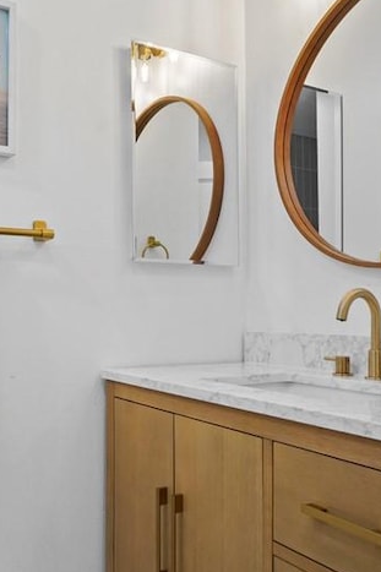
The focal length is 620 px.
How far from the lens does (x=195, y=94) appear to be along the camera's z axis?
1.93 m

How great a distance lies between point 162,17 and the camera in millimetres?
1905

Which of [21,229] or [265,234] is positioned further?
[265,234]

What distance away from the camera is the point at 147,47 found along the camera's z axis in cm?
182

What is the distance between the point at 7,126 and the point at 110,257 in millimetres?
461

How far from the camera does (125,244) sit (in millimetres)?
1808

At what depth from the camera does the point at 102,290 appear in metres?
1.76

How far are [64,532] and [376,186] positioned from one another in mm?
1226

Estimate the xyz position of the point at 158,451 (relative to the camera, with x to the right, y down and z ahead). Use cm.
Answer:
(-8, 40, 150)

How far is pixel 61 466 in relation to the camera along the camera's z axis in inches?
65.7

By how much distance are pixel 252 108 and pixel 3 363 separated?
1146 millimetres

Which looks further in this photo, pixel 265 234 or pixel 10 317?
pixel 265 234

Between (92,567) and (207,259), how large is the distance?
95 centimetres

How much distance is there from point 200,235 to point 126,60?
56 centimetres

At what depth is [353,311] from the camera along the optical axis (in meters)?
1.73

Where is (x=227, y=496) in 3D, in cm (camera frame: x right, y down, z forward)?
(7, 42, 128)

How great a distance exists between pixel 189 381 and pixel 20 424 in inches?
19.2

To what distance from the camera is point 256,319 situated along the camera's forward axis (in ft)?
6.68

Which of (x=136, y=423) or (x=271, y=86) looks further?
(x=271, y=86)

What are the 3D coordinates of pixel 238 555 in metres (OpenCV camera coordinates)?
(0.09, 0.53, 1.25)

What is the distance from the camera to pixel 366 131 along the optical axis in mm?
1689
